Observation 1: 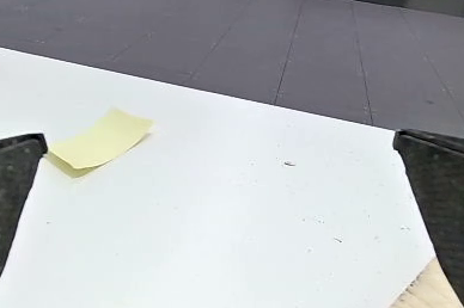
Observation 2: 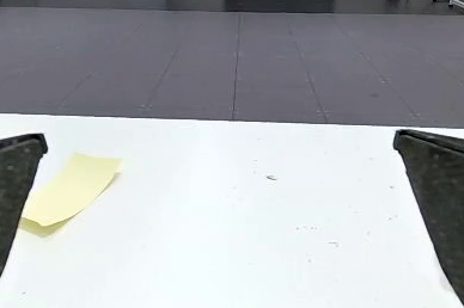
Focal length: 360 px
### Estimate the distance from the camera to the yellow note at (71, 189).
30 cm

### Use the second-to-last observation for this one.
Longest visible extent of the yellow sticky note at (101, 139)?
8 cm

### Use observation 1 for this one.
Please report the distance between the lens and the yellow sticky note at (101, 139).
32 cm

